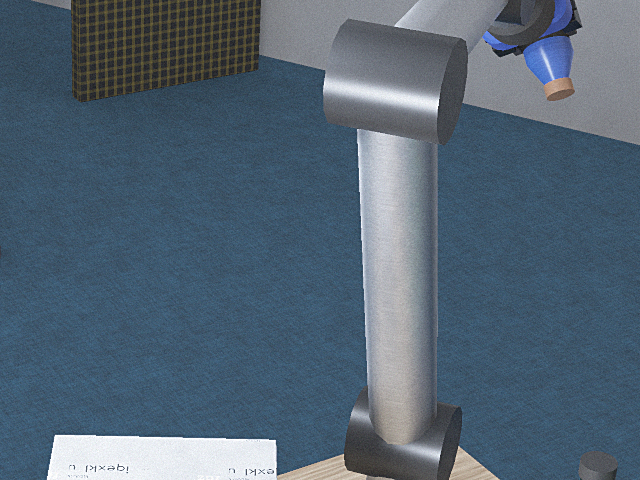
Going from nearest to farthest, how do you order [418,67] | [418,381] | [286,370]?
[418,67], [418,381], [286,370]

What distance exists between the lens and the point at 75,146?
3886 millimetres

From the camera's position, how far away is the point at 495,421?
2942 millimetres

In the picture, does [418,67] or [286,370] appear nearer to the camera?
[418,67]

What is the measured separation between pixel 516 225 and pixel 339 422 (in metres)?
0.90

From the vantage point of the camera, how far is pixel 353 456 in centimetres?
148.2

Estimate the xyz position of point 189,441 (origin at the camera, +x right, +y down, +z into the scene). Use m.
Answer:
(-0.100, 0.155, 1.289)

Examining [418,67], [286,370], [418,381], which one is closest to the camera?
[418,67]

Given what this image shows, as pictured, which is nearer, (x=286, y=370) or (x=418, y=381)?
(x=418, y=381)

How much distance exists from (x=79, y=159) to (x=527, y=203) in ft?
3.34

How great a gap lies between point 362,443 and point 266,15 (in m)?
3.05

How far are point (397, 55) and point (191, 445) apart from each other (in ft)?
1.11

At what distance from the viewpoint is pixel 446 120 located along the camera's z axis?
1.22 meters

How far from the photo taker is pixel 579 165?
3947mm

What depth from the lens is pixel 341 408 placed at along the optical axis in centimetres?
295.2

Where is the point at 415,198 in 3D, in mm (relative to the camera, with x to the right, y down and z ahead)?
(72, -31, 1270)

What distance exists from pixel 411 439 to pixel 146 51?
282.2cm

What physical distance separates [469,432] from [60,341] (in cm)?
77.8

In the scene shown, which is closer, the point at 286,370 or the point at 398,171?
the point at 398,171

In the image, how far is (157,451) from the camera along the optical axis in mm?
1275

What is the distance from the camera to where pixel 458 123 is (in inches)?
162.74

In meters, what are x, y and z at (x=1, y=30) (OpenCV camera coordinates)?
(-0.861, -0.566, 4.537)

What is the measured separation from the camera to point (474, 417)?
9.677ft
